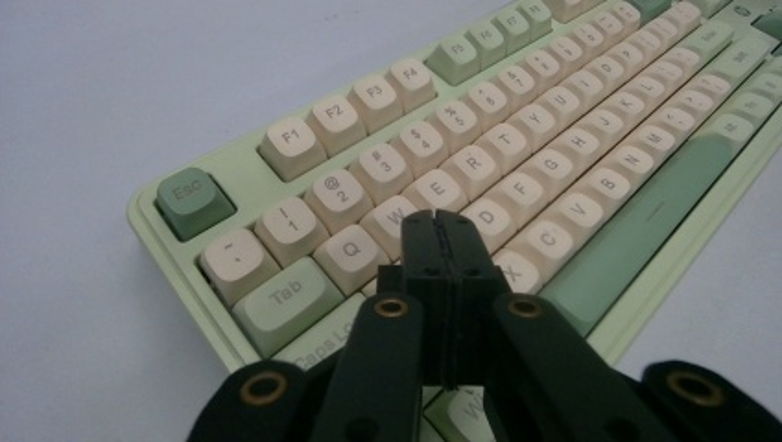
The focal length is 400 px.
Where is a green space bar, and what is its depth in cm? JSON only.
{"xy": [591, 282], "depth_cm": 12.7}
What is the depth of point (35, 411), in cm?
12.1
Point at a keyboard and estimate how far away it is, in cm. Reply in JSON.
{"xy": [576, 124], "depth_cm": 16.8}
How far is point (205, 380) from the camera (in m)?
0.129
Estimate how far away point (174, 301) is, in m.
0.143
